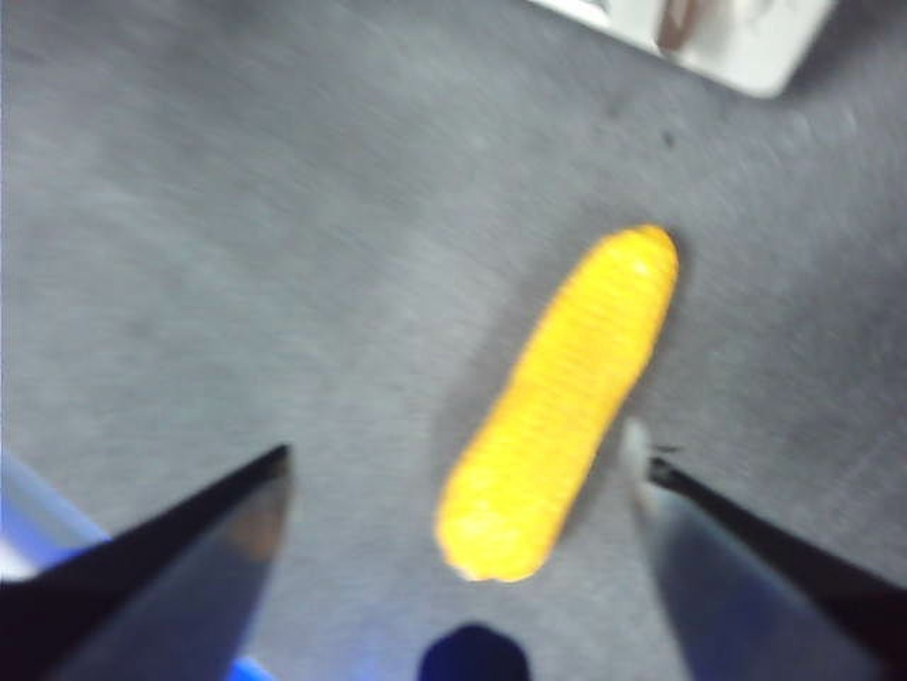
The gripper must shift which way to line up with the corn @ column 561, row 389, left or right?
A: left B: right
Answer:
B
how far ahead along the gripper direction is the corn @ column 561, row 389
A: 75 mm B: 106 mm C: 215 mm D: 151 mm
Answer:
A
